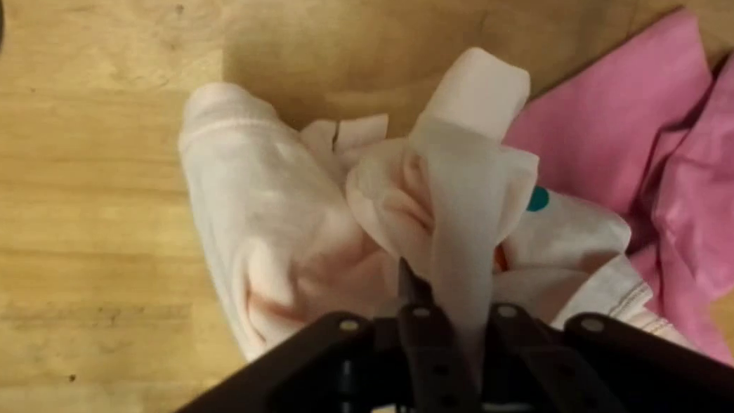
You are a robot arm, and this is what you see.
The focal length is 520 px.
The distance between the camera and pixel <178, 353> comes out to 387 millimeters.
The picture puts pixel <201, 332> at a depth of 379 millimeters.
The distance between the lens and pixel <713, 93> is 300 millimeters.
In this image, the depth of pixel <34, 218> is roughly 330 millimeters.
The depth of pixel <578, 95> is 306 millimeters.
